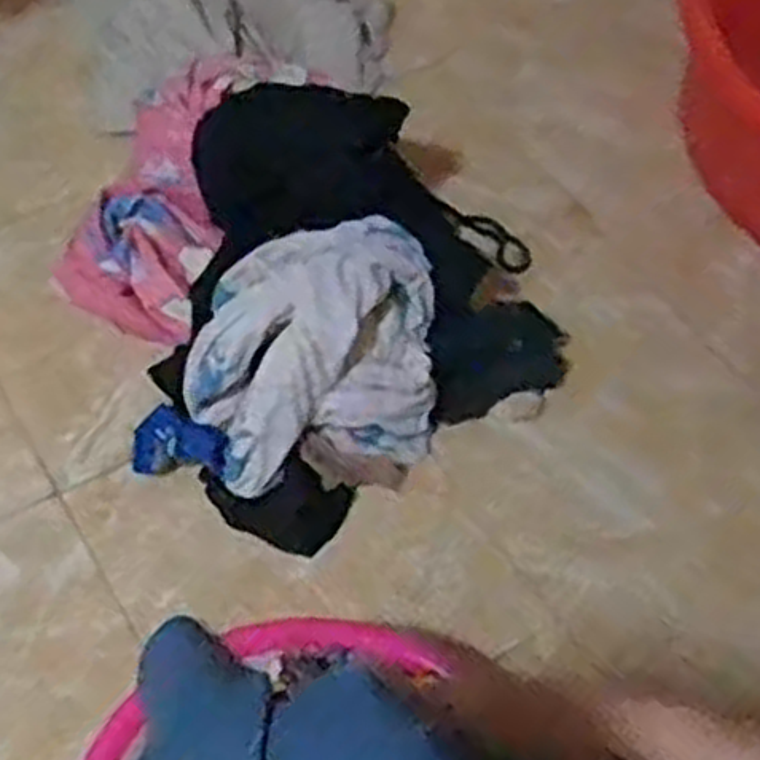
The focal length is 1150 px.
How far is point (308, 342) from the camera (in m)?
0.897
